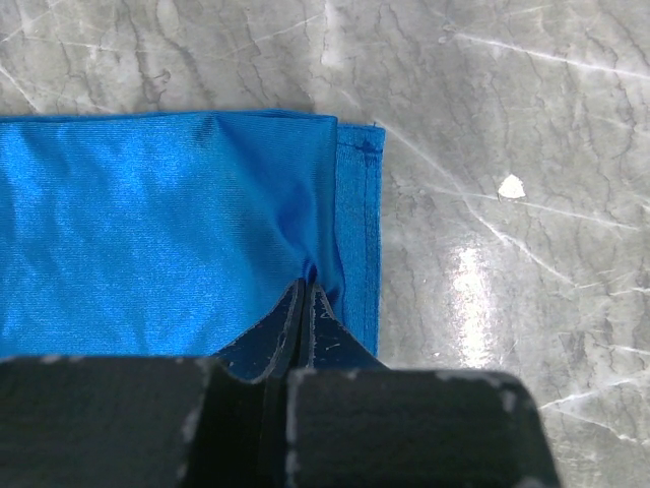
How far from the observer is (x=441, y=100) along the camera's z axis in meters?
0.143

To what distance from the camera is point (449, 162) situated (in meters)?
0.146

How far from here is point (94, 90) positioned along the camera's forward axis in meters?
0.152

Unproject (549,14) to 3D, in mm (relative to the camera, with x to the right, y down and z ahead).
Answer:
(79, -81, 137)

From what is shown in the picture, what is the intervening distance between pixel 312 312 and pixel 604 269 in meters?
0.114

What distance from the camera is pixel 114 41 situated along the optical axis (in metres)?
0.149

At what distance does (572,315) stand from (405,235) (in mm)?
71

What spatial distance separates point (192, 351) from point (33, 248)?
0.246 ft

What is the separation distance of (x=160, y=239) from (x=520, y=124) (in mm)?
139

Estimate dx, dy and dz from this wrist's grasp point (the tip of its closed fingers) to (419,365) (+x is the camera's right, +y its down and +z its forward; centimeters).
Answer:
(4.4, 2.9, 0.7)

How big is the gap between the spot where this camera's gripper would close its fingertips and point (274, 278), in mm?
14

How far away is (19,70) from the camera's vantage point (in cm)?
15.3

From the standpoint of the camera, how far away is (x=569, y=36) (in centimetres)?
13.7

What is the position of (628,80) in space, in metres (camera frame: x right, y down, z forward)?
(0.107, -0.058, 0.138)

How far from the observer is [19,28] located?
151mm

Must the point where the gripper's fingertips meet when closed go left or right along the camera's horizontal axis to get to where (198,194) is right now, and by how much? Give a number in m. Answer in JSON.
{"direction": "left", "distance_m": 0.040}

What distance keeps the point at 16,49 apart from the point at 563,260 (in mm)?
223

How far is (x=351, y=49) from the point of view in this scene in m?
0.143

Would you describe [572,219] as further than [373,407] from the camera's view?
Yes

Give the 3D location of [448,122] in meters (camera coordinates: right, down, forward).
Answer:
(0.045, -0.045, 0.144)

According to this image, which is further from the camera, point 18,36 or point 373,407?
point 18,36

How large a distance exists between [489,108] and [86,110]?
0.152 meters

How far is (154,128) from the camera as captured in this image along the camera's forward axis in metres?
0.146

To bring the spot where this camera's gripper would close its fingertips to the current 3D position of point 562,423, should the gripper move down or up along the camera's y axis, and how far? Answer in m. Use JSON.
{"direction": "down", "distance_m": 0.052}
